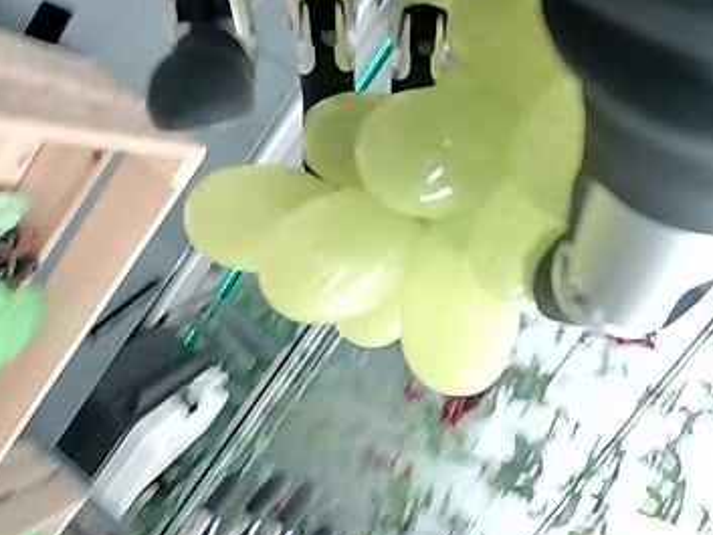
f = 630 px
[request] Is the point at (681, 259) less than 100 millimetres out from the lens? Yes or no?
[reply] yes
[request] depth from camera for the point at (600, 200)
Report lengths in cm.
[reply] Maybe 7.4 centimetres.
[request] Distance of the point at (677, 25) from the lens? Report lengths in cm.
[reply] The camera is 5.2 centimetres from the point at (677, 25).
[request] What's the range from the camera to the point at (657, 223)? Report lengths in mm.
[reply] About 69 millimetres from the camera.
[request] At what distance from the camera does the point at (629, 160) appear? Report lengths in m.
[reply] About 0.065 metres.
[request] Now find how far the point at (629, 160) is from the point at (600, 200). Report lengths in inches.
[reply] It's about 0.4 inches.
